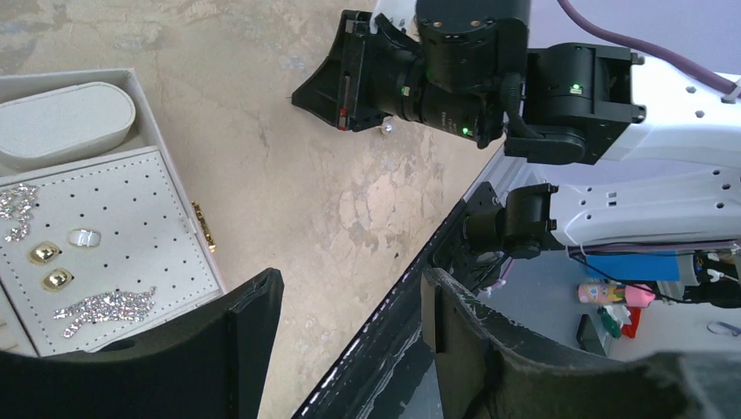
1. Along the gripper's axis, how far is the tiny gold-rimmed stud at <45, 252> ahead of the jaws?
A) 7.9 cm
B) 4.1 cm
B) 4.1 cm
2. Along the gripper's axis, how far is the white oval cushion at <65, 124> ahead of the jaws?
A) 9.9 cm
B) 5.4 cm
A) 9.9 cm
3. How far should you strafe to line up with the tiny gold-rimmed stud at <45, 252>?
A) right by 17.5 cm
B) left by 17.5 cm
B) left by 17.5 cm
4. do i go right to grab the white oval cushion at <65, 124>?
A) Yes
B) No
B) No
